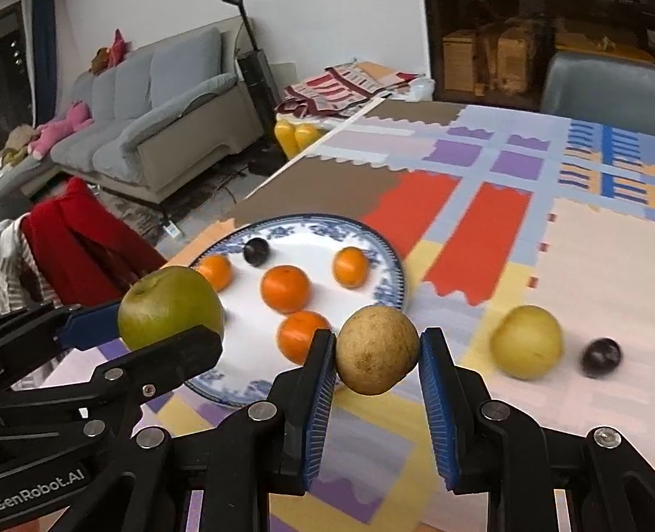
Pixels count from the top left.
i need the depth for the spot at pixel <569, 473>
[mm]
59 millimetres.
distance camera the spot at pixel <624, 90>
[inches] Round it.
17 inches.
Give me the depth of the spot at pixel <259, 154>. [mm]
2162 millimetres.
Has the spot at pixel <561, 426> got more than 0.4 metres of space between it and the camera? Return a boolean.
False
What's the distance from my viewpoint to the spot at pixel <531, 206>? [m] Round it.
0.35 metres.
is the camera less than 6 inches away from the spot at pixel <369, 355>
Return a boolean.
True
